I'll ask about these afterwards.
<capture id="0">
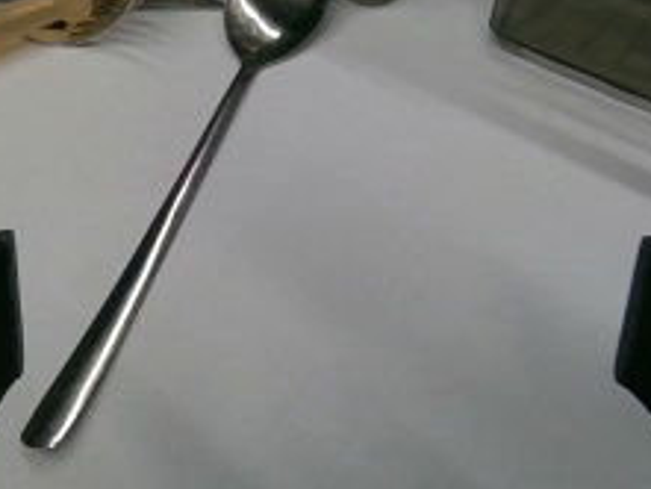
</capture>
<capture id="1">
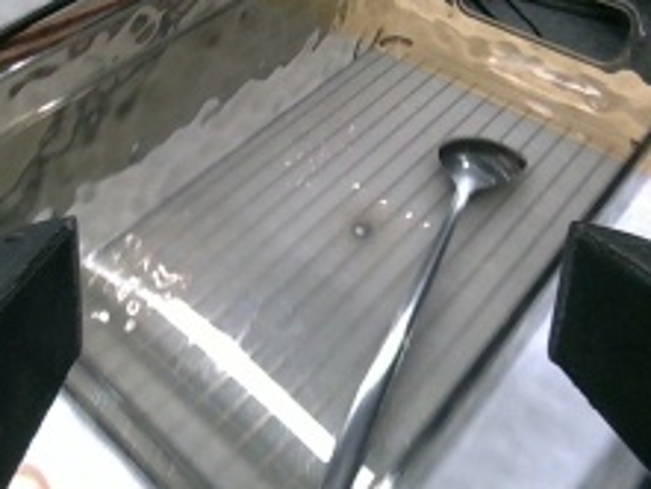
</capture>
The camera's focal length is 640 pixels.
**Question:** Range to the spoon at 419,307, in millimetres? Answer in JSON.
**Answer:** {"answer_mm": 245}

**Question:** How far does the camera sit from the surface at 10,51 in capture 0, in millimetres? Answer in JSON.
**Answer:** {"answer_mm": 220}

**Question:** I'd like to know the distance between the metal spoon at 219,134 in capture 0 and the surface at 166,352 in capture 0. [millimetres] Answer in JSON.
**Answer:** {"answer_mm": 72}

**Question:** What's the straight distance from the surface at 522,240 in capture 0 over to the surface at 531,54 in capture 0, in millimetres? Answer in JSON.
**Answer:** {"answer_mm": 74}

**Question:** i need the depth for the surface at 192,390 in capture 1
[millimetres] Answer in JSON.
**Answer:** {"answer_mm": 221}

